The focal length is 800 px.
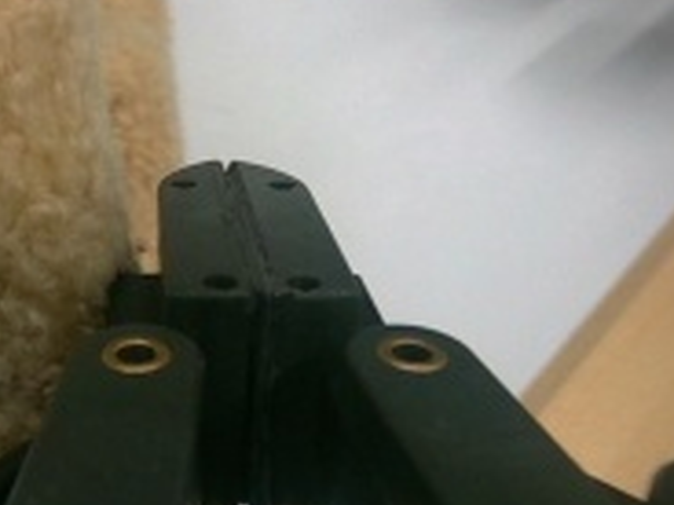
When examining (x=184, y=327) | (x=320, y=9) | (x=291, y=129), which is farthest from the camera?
(x=320, y=9)

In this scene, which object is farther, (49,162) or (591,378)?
(591,378)

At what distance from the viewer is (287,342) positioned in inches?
3.55

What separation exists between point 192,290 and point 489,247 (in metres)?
0.165

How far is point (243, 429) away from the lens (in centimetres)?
9.1

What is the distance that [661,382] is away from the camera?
0.263 m

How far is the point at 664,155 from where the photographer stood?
11.57 inches

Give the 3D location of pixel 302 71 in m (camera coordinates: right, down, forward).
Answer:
(-0.012, -0.058, 0.259)

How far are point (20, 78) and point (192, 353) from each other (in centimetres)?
3.9

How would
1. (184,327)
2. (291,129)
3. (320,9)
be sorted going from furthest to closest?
1. (320,9)
2. (291,129)
3. (184,327)

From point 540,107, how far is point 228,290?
21.9 centimetres

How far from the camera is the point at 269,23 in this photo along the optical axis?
268 mm

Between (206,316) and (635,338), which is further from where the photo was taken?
(635,338)

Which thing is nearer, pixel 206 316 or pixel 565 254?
pixel 206 316

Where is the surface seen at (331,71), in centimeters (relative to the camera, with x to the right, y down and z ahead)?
(-0.3, -5.9, 26.4)

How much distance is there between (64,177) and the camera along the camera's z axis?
0.296 ft

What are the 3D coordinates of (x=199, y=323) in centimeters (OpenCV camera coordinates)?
(-1.6, 0.8, 8.8)

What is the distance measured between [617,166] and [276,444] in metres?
0.219

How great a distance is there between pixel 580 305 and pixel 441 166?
2.23 inches

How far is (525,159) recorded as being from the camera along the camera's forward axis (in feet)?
0.887

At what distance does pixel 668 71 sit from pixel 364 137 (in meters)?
0.138

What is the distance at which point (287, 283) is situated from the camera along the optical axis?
0.093m

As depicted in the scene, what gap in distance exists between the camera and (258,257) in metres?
0.098
